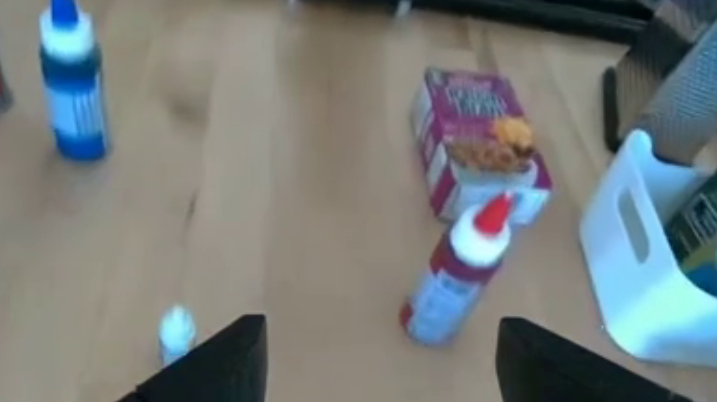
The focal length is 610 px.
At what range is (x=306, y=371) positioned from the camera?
0.335 m

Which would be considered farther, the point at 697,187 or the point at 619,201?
the point at 697,187

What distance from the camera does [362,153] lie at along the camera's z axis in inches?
18.26

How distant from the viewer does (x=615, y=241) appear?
1.336 feet

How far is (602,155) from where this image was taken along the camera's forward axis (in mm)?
532

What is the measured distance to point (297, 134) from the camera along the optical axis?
18.16 inches

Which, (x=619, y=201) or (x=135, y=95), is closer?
(x=619, y=201)

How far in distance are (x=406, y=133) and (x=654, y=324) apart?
22.7 centimetres

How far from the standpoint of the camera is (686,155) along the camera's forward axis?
52.6cm

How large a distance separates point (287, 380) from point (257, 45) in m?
0.305

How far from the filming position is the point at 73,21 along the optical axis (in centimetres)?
33.3

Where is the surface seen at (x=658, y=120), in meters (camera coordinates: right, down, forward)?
(0.246, -0.066, 0.512)

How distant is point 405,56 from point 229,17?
6.28 inches

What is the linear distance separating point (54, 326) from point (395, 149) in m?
0.272

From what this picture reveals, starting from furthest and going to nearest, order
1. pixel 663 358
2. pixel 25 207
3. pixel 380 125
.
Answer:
pixel 380 125 > pixel 663 358 > pixel 25 207

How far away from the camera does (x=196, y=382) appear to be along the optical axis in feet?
0.246

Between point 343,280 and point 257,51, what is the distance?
0.235m

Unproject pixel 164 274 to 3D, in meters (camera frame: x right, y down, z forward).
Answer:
(-0.116, 0.044, 0.355)

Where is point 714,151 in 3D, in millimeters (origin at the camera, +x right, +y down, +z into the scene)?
(328, -45, 575)

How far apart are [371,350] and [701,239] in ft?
0.837

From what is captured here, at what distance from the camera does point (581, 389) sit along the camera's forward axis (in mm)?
77

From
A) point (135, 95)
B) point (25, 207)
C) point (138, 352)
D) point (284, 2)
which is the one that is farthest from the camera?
point (284, 2)

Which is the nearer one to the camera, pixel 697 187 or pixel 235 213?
pixel 235 213
